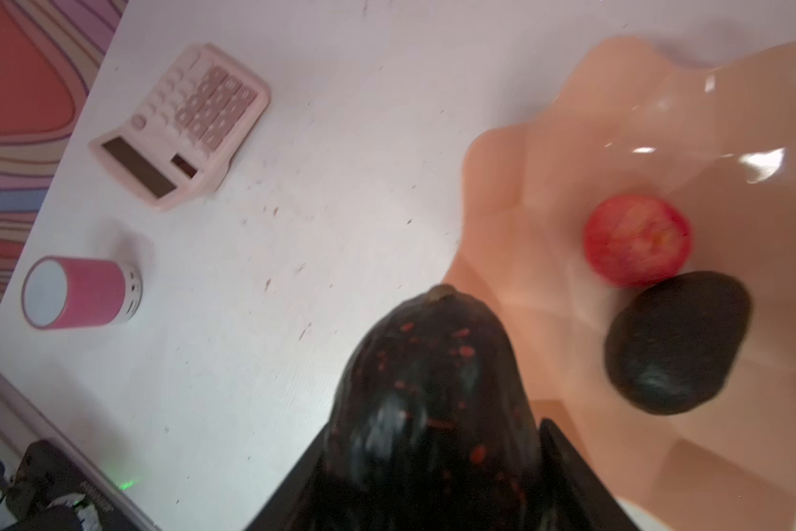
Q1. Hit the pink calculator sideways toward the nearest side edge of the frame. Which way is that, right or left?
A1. left

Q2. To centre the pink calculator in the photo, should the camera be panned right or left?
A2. left

